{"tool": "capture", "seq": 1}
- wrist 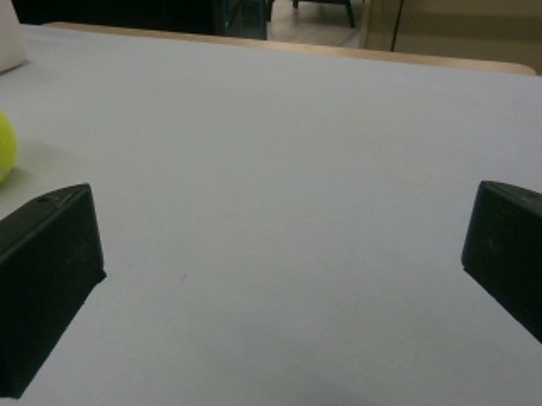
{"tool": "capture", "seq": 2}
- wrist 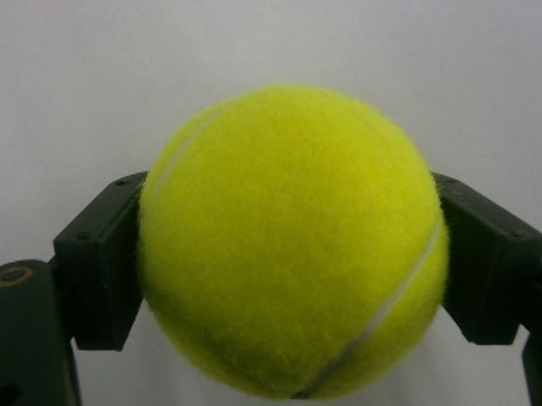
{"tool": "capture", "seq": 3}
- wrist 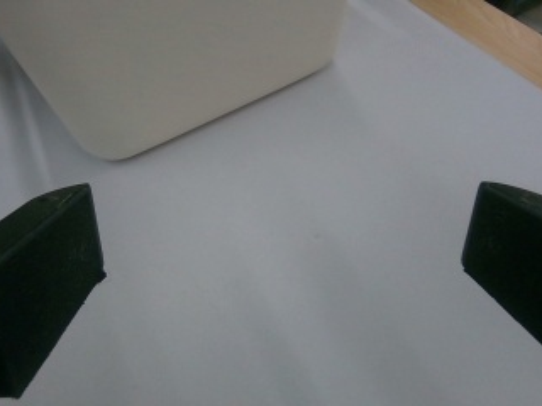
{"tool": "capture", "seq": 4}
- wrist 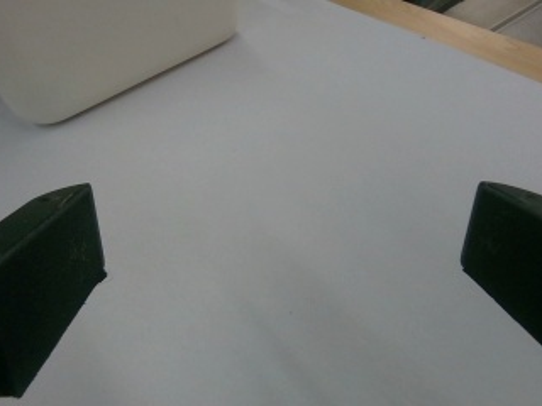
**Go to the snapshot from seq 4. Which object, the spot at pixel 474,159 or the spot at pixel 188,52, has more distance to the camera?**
spot at pixel 188,52

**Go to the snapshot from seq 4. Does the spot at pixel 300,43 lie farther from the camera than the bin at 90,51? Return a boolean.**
true

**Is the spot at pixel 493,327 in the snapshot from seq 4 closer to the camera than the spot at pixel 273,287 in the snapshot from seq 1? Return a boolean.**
false

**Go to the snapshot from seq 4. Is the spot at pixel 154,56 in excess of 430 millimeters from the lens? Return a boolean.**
false

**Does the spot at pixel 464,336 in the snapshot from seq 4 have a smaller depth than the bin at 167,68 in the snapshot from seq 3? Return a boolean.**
true

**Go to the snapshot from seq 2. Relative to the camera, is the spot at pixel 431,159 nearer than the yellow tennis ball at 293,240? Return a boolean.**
false

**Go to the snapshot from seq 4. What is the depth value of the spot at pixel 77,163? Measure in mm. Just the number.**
286

